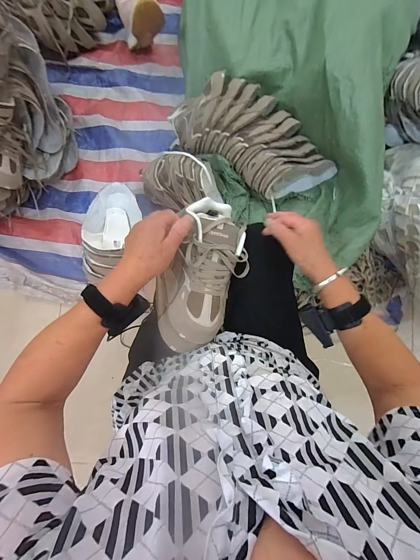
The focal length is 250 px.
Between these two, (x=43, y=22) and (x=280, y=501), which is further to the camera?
(x=43, y=22)

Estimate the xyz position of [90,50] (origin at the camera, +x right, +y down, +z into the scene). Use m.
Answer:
(-0.424, -0.818, 0.883)

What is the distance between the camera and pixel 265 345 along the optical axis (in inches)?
17.04

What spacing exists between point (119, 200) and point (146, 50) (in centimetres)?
60.7

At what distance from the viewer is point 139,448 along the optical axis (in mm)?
236

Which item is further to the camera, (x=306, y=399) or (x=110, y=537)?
(x=306, y=399)

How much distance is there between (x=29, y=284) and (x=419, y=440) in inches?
38.10

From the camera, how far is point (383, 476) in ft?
0.67

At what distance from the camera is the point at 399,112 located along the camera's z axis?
0.77 metres

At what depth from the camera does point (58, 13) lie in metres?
0.78

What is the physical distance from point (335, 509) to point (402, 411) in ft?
0.54

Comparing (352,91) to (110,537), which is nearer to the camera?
(110,537)

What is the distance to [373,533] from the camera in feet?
0.52

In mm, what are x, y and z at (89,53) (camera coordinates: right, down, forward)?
(-431, -809, 888)

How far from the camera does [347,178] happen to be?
2.415 ft

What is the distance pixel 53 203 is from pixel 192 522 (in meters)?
0.94

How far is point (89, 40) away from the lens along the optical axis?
84.9 centimetres

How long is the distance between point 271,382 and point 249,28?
0.92 metres

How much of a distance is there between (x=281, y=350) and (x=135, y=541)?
0.32 meters

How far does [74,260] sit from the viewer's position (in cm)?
81.6

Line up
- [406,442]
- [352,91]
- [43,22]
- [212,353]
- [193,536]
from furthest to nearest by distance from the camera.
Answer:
[43,22], [352,91], [212,353], [406,442], [193,536]

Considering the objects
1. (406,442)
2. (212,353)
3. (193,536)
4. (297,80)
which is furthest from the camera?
(297,80)

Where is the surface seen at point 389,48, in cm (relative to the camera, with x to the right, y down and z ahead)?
(45.6, -58.6, 62.8)
